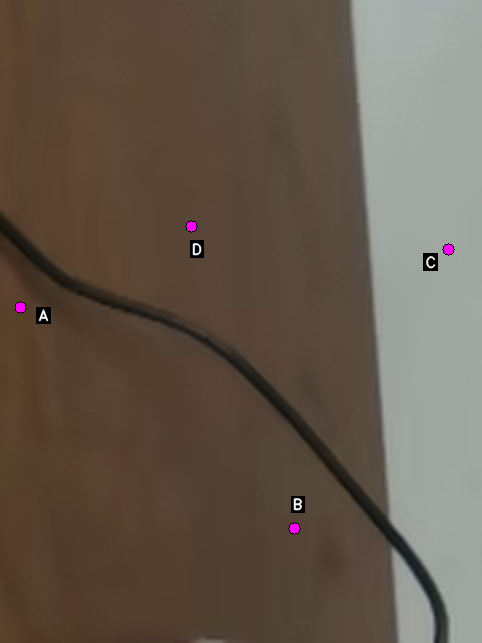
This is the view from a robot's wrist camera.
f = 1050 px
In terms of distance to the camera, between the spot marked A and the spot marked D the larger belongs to the spot marked D.
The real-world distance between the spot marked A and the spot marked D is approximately 11.9 centimeters.
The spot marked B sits 50.4 centimeters from the camera.
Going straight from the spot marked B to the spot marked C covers 19.9 centimeters.
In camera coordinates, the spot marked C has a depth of 60.8 centimeters.
